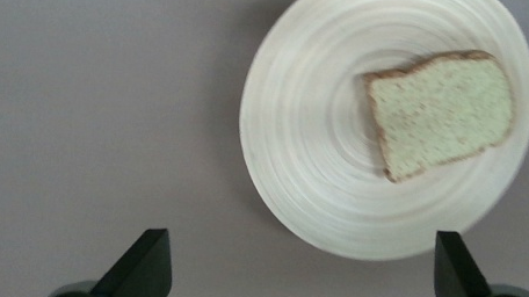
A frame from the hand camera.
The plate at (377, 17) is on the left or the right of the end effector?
right
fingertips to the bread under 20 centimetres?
No.
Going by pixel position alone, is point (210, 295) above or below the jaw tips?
Below.
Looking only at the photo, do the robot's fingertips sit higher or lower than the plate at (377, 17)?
Lower.
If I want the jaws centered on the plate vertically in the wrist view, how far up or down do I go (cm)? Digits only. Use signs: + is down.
-10.5
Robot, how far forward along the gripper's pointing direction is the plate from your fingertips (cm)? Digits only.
28.0
